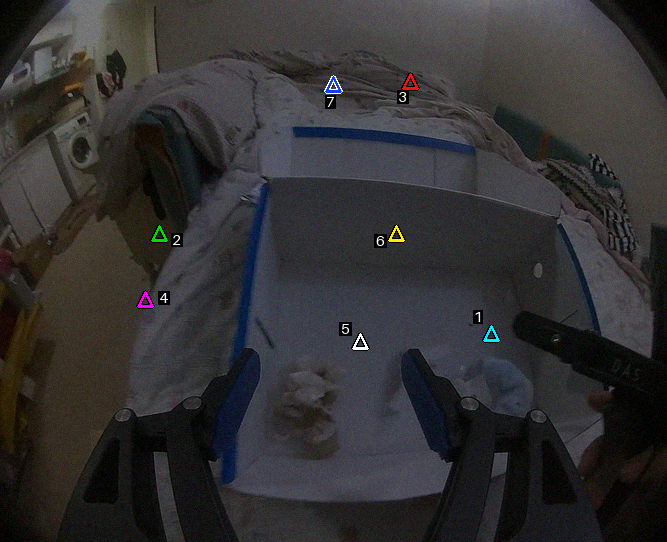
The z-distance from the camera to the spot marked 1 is 11 inches.
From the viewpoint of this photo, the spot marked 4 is 34 inches away.
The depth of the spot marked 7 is 40 inches.
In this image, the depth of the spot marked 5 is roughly 10 inches.
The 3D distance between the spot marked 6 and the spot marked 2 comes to 32 inches.
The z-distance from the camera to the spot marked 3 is 38 inches.
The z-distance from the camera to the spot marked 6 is 10 inches.
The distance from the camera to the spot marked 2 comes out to 28 inches.
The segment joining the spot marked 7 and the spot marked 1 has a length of 53 inches.
